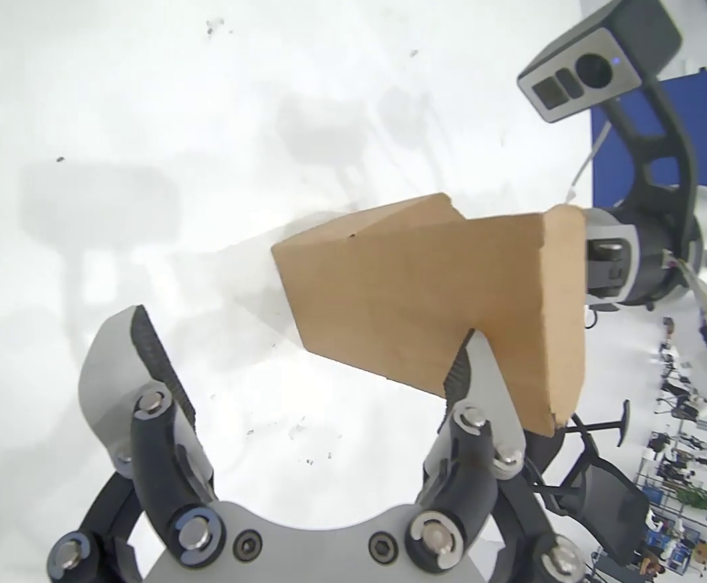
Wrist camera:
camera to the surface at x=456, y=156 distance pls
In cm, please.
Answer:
Looks like 33.8 centimetres.
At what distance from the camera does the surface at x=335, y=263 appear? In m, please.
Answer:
Around 0.163 metres.
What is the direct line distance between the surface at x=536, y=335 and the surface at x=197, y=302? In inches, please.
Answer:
Estimated: 6.6 inches.
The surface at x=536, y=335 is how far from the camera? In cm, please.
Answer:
That's 11.3 centimetres.
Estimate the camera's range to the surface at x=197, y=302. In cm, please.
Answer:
About 18.1 centimetres from the camera.
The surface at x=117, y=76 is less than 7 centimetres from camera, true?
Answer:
No
